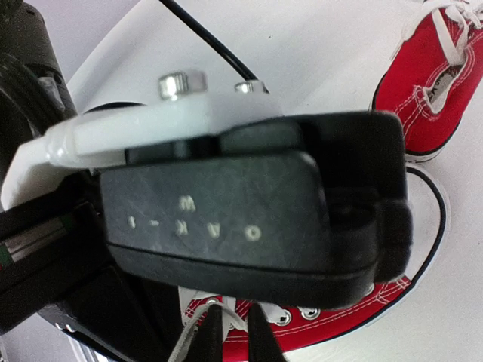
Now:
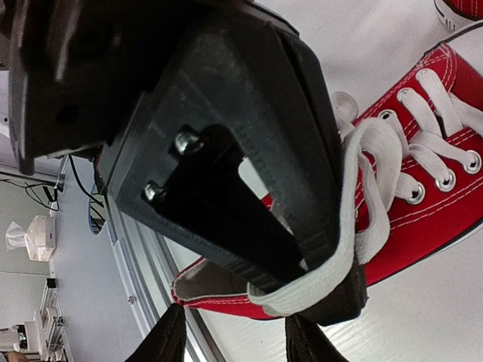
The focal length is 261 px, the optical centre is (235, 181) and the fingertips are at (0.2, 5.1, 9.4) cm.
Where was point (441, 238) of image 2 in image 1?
[307, 342]
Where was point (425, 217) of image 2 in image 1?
[289, 334]
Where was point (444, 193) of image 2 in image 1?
[307, 320]
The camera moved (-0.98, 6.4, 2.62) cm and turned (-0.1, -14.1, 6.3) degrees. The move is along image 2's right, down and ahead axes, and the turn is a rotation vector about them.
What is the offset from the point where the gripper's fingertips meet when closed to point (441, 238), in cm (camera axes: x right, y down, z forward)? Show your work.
In image 1: (307, 342)
Lens distortion: too large to triangulate
Depth by eye ≈ 8.9 cm
Right of the camera ≈ 9.1 cm
Down from the camera ≈ 2.5 cm
Offset = (right, down, depth) - fingertips = (9.1, 2.5, 8.9) - (0.2, 5.1, 9.4) = (8.9, -2.6, -0.5) cm
Between the fingers? no
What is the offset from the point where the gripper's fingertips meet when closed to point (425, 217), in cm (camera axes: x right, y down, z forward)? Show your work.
In image 1: (289, 334)
Lens distortion: too large to triangulate
Depth by eye ≈ 8.7 cm
Right of the camera ≈ 7.8 cm
Down from the camera ≈ 1.5 cm
Offset = (right, down, depth) - fingertips = (7.8, 1.5, 8.7) - (0.2, 5.1, 9.4) = (7.6, -3.6, -0.7) cm
Between the fingers? no
